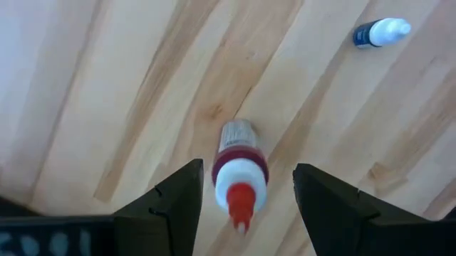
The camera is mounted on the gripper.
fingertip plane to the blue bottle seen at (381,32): 0.068 meters
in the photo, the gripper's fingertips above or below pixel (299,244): Above
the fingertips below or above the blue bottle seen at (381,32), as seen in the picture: Below
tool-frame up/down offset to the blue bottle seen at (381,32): Up 0.065 meters
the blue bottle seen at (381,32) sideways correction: Right 0.090 meters
